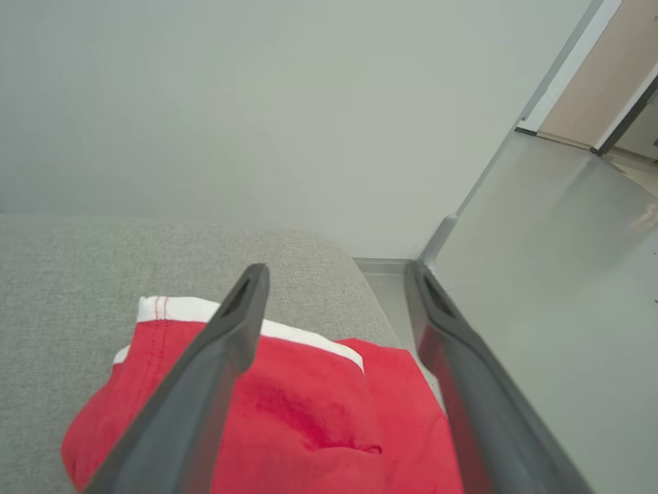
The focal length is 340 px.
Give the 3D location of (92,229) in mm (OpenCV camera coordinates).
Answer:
(-220, -16, 308)

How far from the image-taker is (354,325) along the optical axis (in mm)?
331

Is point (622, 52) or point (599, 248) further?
point (622, 52)

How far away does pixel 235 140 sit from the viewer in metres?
0.591

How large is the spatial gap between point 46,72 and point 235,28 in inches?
10.61

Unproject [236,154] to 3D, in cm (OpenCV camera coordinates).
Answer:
(-16.7, -16.7, 60.8)

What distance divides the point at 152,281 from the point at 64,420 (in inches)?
4.58

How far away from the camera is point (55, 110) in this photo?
1.595 feet

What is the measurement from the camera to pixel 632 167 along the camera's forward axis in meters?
3.080

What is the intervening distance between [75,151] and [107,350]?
45.9cm

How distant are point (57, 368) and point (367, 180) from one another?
2.021ft

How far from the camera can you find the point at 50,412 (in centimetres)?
19.2

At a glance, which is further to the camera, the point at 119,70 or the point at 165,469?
the point at 119,70

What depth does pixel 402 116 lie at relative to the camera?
0.640 m

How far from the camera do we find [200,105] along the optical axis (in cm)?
53.5

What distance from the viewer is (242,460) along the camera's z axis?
176 millimetres
